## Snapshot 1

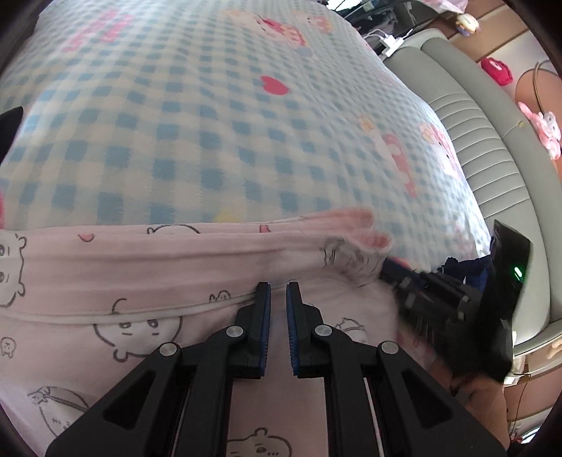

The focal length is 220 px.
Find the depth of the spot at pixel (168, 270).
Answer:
8.4 centimeters
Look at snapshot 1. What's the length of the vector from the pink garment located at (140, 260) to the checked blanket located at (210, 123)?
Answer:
10.0 centimeters
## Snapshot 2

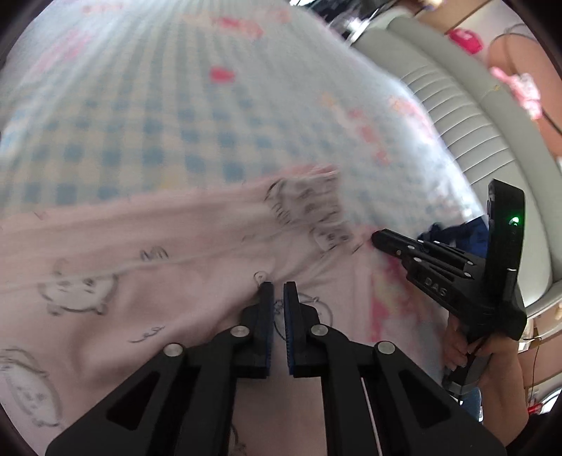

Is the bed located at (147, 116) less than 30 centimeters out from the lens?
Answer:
yes
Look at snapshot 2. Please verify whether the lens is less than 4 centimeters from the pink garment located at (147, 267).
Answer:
no
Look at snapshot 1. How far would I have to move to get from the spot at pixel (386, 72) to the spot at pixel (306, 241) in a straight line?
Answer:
72.8 centimeters
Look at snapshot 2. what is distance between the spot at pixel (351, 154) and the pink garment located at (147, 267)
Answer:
23.4 centimeters
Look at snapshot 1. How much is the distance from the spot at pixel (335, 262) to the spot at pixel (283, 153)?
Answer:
8.7 centimeters
